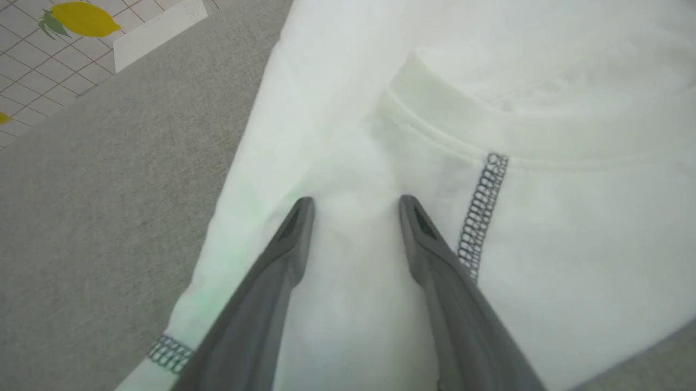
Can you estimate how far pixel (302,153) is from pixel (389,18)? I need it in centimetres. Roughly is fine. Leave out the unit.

9

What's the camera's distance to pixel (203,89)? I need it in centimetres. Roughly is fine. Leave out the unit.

15

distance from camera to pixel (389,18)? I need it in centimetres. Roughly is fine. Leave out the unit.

14

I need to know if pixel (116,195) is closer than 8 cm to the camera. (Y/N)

N

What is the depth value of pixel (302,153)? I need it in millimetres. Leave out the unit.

117

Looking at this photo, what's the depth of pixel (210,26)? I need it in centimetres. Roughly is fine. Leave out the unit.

17

